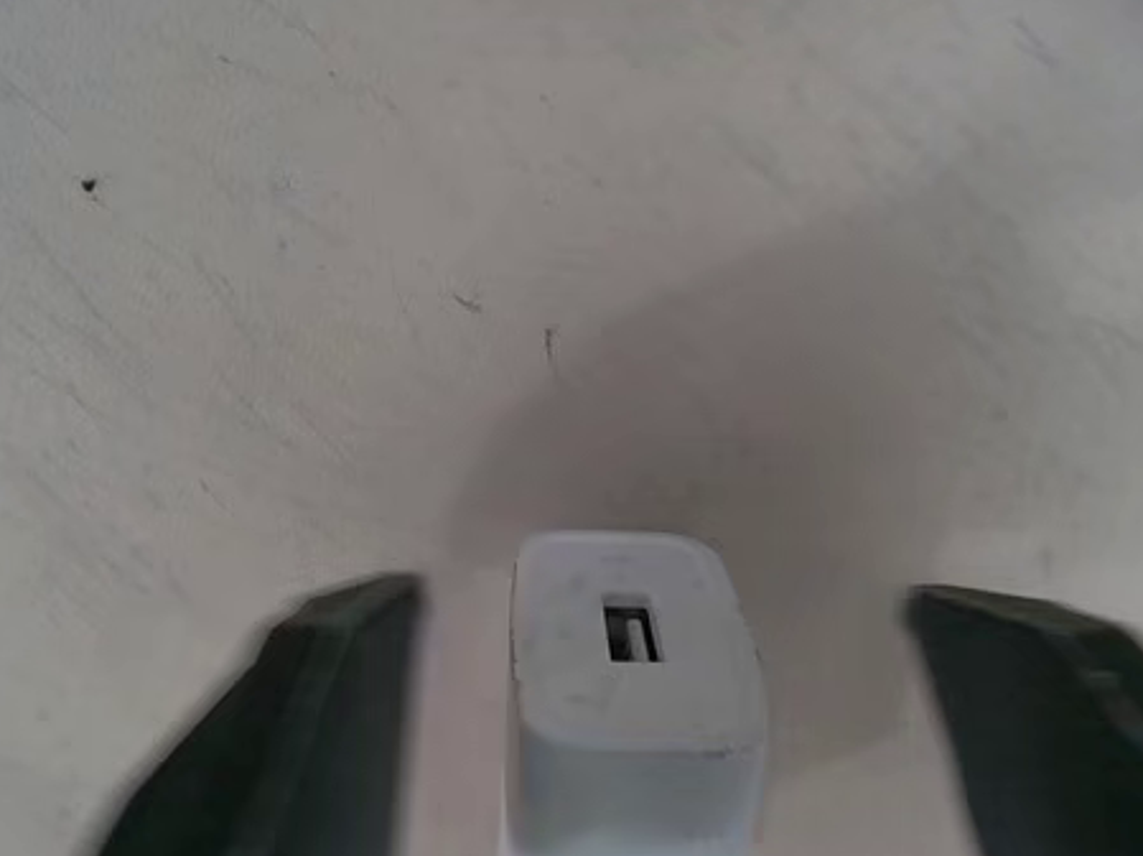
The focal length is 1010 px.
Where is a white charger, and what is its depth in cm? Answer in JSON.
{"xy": [627, 747], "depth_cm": 8.3}
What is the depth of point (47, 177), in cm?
10.1
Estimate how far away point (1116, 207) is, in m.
0.100
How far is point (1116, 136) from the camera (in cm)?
9.7
